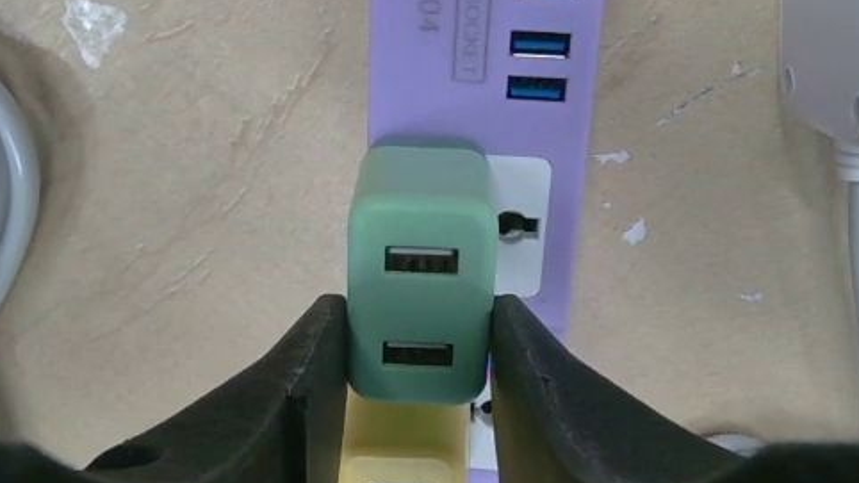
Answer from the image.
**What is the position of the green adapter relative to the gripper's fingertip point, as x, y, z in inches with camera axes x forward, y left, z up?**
(-0.8, 0.0, 0.6)

